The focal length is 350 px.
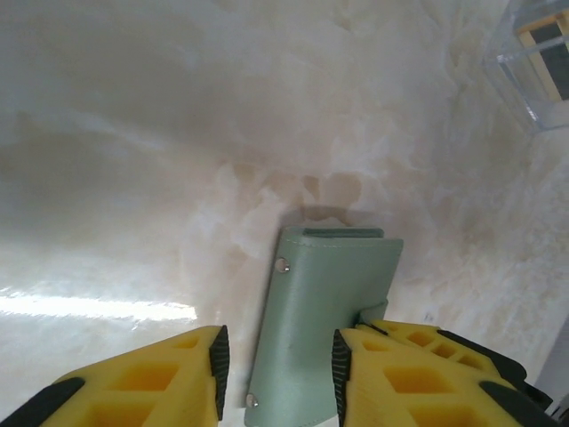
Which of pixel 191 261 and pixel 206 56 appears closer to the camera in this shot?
pixel 206 56

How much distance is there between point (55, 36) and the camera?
0.312 ft

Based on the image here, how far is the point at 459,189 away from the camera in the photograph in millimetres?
240

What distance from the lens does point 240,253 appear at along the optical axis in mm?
152

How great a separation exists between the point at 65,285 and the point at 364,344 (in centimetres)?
9.8

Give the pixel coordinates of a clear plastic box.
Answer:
[532, 67]

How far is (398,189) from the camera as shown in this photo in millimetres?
202

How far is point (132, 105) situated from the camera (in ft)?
0.365

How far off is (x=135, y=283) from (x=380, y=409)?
100mm

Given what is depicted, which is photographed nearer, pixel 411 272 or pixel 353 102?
pixel 353 102

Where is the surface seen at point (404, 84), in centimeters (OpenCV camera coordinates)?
(6.4, -6.8, 17.8)

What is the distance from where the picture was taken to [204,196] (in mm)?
135

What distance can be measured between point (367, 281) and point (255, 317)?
6.1 cm

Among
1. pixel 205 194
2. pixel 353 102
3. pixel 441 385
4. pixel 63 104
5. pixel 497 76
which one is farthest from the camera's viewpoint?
pixel 497 76

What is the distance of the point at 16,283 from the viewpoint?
0.108 metres

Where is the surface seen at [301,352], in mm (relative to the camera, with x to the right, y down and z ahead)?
(11, 66, 170)

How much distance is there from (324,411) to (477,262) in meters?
0.186

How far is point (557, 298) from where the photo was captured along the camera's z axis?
1.569 ft
